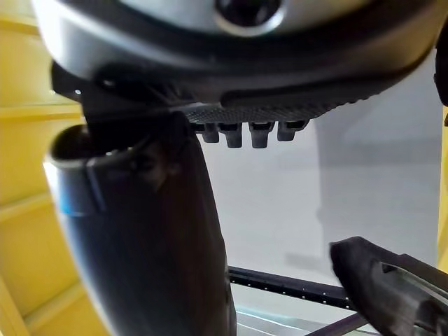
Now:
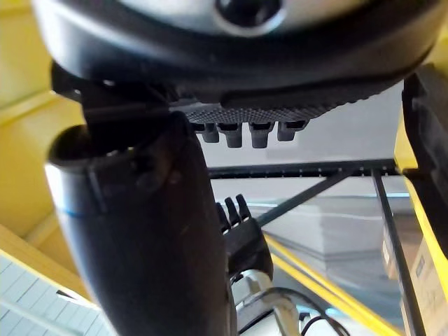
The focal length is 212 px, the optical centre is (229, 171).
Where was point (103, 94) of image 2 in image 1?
on the gripper
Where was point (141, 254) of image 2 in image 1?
on the gripper
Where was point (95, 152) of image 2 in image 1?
on the gripper
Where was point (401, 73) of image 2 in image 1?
on the gripper
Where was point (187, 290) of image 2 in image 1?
on the gripper
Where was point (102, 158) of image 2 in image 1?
on the gripper
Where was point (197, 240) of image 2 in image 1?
on the gripper
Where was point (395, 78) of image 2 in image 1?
on the gripper
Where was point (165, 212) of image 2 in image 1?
on the gripper
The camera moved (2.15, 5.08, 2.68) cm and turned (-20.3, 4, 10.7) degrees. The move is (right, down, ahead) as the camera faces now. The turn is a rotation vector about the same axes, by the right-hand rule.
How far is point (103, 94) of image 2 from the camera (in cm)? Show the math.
Same point in image 1: it moves with the camera, so can't triangulate
Depth ≈ 5.7 cm
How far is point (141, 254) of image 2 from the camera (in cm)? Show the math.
Same point in image 1: it moves with the camera, so can't triangulate
Depth ≈ 5.1 cm
